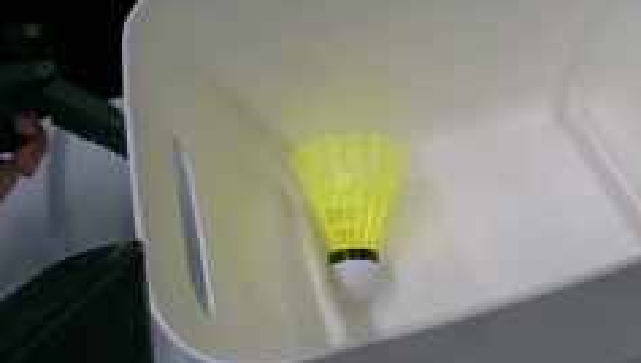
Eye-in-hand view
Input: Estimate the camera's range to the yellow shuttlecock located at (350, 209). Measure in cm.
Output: The yellow shuttlecock located at (350, 209) is at a depth of 29.9 centimeters.
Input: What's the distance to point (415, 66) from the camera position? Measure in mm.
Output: The camera sees point (415, 66) at a depth of 321 millimeters.
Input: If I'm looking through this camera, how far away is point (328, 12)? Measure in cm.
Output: Along the camera's viewing axis, point (328, 12) is 28.6 centimeters out.
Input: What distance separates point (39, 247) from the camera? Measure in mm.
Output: From the lens, point (39, 247) is about 367 millimeters away.
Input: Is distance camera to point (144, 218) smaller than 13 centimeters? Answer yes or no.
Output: No
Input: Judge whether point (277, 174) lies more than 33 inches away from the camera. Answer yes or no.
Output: No
